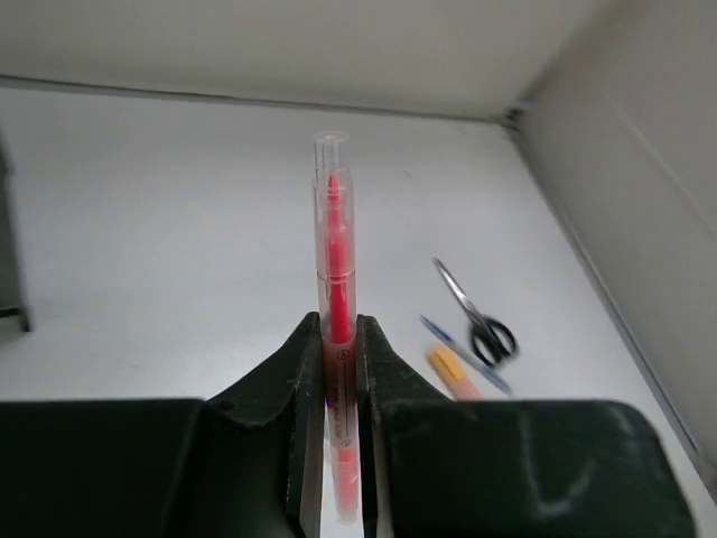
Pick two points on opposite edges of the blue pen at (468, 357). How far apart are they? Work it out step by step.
True span ≈ 14.1 cm
Endpoints: (420, 318), (511, 391)
Span in pixels = √((511 - 420)² + (391 - 318)²) = 117 px
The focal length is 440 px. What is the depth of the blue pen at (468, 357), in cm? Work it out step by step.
Distance from the camera = focal length · true span / span in pixels = 440 · 14.1 / 117 = 53.0 cm
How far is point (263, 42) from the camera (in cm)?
53.7
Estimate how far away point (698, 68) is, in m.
0.608
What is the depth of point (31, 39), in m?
0.458
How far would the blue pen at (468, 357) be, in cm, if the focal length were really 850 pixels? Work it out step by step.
Distance from the camera = focal length · true span / span in pixels = 850 · 14.1 / 117 = 102.4 cm
